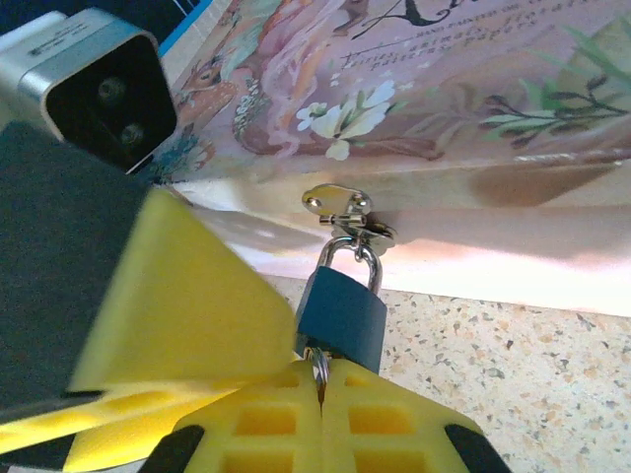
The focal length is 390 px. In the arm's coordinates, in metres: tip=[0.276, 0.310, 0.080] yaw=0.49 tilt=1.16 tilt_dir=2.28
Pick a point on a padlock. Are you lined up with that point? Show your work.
Padlock: pixel (340, 310)
Spot straight below the gripper: (322, 383)
Offset right in the picture: about 0.008 m
Offset up in the picture: about 0.016 m
Picture right, in the arm's axes = (cos(yaw), sin(yaw)) = (cos(0.49), sin(0.49)) = (0.882, 0.471)
Picture up, in the arm's axes = (-sin(yaw), cos(yaw)) = (-0.471, 0.882)
Move = offset right * picture right + offset up * picture up = 0.008 * (0.882, 0.471) + 0.016 * (-0.471, 0.882) = (0.000, 0.018) m
Target = tip + move = (0.276, 0.310) + (0.000, 0.018) = (0.276, 0.328) m
Length of the move = sqrt(0.000^2 + 0.018^2) = 0.018 m
Lined up (within 0.02 m)? 0.018 < 0.02, so yes
